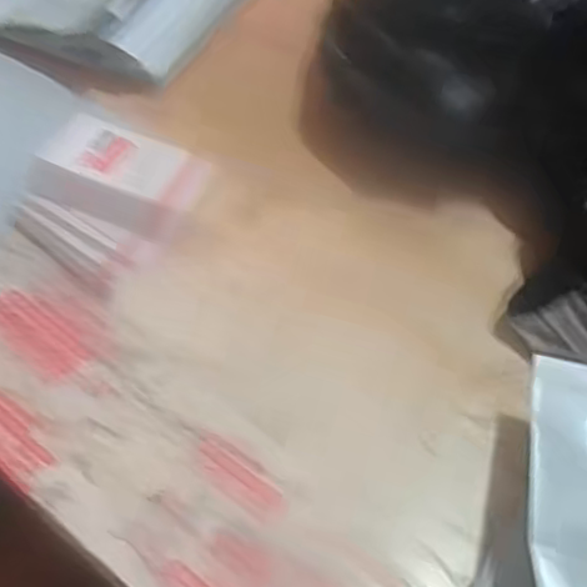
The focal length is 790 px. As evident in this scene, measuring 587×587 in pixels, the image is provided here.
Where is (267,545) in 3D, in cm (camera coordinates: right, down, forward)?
(-1.4, 13.4, 41.2)

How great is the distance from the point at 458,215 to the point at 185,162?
0.194 meters

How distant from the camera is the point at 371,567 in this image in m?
0.407

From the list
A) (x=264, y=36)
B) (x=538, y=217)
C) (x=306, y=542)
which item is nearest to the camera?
(x=306, y=542)

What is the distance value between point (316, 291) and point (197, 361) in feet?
0.319

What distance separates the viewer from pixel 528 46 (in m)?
0.549

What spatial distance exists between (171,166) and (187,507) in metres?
0.238

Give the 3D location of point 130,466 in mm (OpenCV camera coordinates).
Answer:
(-92, 97, 433)

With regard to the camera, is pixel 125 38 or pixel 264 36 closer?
pixel 125 38

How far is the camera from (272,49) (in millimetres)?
702

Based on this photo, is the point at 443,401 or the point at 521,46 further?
the point at 521,46

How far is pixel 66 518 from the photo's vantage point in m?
0.408

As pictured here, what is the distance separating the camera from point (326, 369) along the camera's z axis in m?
0.489

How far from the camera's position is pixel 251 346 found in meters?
0.496

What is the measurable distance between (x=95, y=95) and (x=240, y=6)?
0.614 feet

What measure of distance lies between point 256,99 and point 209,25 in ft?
0.305

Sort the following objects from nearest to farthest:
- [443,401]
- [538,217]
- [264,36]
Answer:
[443,401], [538,217], [264,36]

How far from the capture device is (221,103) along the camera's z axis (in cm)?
65.2

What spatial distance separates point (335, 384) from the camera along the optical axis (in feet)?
1.582

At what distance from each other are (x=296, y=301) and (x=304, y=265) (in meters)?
0.034

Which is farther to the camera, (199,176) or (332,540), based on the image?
(199,176)

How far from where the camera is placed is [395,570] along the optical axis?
0.406m

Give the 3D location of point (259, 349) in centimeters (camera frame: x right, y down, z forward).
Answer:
(-2.2, 3.6, 49.5)
